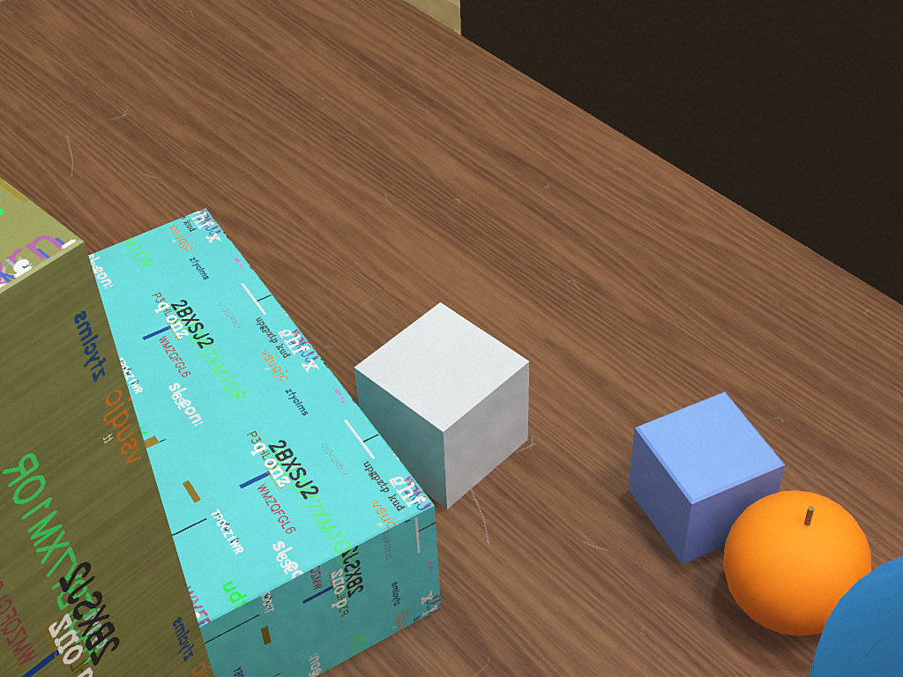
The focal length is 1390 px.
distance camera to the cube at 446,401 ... 61.3 centimetres.
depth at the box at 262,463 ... 56.7 centimetres.
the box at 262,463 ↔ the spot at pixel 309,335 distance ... 16.3 centimetres.
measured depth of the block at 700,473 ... 59.3 centimetres.
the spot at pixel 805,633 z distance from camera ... 57.0 centimetres.
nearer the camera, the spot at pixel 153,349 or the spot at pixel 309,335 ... The spot at pixel 153,349.
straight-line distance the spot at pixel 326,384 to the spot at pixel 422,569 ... 8.8 centimetres.
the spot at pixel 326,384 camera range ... 59.5 centimetres.
